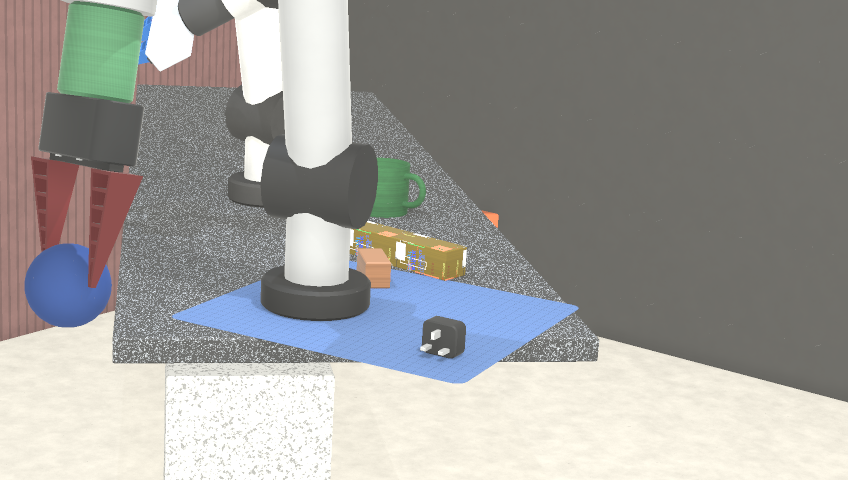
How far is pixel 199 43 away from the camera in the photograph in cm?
473.3

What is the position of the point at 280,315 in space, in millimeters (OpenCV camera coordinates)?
(-167, 88, 1651)

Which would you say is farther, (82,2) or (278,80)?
(278,80)

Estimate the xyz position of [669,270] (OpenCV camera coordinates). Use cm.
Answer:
(77.6, 9.6, 449.7)

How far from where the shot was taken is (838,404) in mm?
4197

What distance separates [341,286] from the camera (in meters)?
1.66

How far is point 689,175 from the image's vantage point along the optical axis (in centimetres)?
440.1

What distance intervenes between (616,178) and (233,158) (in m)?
2.25

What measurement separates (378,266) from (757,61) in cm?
270.5

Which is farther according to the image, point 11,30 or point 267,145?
point 11,30

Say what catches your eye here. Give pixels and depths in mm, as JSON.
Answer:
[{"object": "box", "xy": [412, 250], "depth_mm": 1862}, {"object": "plug", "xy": [443, 337], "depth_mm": 1538}]

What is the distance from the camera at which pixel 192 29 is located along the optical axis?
6.149ft

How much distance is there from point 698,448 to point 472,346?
2.36 m

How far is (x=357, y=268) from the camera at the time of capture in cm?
183.7

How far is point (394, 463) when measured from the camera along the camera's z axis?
358.4 cm

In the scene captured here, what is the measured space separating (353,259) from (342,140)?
1.077 ft

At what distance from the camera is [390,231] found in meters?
1.91

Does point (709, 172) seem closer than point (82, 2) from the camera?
No
